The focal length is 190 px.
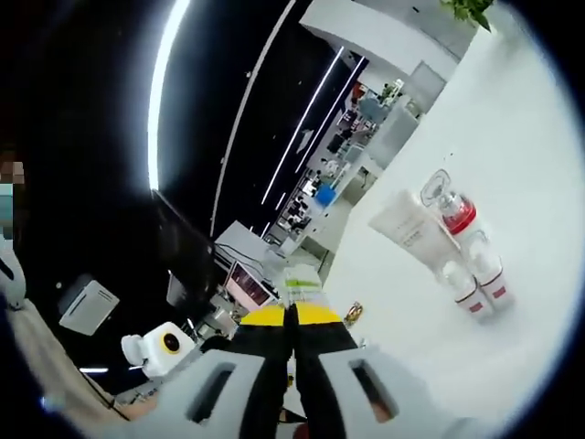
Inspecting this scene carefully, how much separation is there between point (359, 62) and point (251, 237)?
18.619 ft

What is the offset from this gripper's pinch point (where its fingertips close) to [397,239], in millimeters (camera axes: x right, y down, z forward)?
(102, -34, 55)

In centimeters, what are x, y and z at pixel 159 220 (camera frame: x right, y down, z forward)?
(-56.0, 0.9, 68.3)

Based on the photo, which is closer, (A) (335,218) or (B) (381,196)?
(B) (381,196)

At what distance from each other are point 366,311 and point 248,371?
1.378ft

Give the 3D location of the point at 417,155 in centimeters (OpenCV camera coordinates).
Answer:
(51.2, -25.9, 62.8)

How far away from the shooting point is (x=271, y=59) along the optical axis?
87.12 inches

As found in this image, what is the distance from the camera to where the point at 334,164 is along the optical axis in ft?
16.68

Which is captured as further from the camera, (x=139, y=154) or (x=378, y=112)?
(x=378, y=112)

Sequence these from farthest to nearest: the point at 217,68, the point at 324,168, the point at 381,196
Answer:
the point at 324,168 > the point at 217,68 > the point at 381,196

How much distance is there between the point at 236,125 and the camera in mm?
2666

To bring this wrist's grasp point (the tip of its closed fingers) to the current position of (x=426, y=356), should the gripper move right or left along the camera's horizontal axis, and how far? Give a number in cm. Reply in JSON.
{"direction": "right", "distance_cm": 17.2}

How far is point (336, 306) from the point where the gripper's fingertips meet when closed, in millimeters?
493

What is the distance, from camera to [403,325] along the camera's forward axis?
0.25m

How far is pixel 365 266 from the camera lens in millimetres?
557

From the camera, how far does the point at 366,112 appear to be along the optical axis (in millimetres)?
3308

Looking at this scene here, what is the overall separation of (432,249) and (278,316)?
0.566 feet

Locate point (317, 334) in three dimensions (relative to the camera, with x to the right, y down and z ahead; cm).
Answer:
(1.2, 5.1, 7.4)

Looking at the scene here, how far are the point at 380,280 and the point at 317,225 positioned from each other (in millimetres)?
2662

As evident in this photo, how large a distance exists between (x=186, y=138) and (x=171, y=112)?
1.589 ft

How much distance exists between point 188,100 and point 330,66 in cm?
345.2

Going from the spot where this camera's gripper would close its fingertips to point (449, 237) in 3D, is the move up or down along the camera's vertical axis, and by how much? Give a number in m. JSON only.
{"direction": "up", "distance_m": 0.037}

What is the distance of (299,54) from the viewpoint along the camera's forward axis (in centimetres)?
249.3

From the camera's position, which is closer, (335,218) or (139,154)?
(139,154)

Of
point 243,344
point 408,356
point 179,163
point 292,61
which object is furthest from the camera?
point 292,61

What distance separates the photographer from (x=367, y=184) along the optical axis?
3543mm

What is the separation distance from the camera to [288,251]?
3.91 meters
